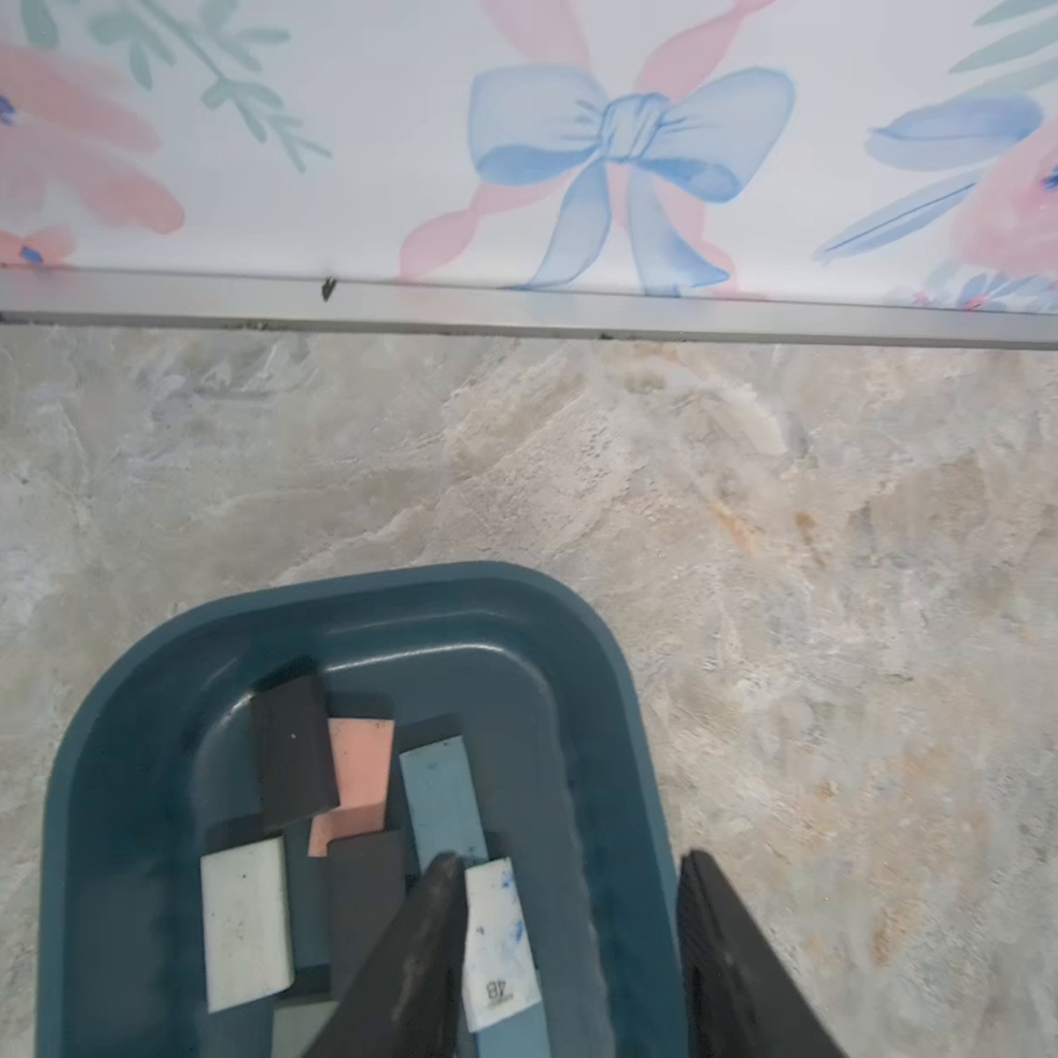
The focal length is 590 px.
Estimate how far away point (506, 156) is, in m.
0.262
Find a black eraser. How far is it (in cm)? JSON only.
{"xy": [291, 721], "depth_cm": 21.3}
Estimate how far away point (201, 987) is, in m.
0.193
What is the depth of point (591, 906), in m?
0.232
